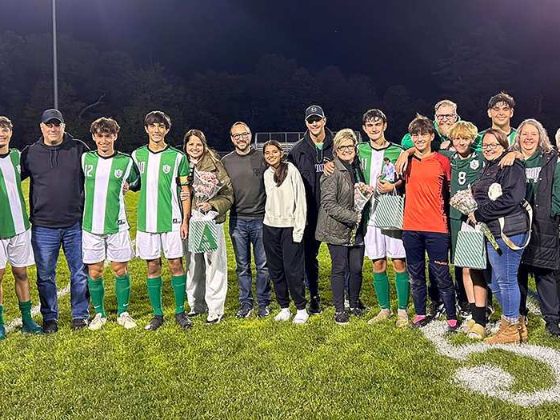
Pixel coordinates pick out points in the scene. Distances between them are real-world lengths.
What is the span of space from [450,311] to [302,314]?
4.11ft

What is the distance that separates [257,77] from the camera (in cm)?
6615

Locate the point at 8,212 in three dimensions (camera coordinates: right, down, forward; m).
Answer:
(-2.18, 0.02, 4.46)

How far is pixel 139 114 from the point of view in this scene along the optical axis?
4616 centimetres

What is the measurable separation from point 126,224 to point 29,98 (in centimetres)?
4822

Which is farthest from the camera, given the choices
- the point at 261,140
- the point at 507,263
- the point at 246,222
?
the point at 261,140

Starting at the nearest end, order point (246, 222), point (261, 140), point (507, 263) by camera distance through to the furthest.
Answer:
point (507, 263) < point (246, 222) < point (261, 140)

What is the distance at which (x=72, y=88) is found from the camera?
153 ft

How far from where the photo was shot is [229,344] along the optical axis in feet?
14.4

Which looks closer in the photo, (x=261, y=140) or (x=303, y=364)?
(x=303, y=364)

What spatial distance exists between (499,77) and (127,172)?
63.8 meters

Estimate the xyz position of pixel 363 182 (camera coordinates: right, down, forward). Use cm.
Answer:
(73, -24, 490)

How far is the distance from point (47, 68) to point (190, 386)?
50961 millimetres

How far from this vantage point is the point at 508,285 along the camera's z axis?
14.1 ft

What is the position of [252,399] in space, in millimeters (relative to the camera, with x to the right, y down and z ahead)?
(-169, 1160, 3435)

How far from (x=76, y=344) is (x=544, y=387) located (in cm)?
336

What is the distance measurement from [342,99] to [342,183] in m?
60.6

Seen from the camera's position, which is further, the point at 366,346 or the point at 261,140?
the point at 261,140

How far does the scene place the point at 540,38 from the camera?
227 ft

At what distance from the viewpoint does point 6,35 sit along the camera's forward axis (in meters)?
50.1

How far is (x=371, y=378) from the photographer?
3745 mm

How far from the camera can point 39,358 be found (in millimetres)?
4103
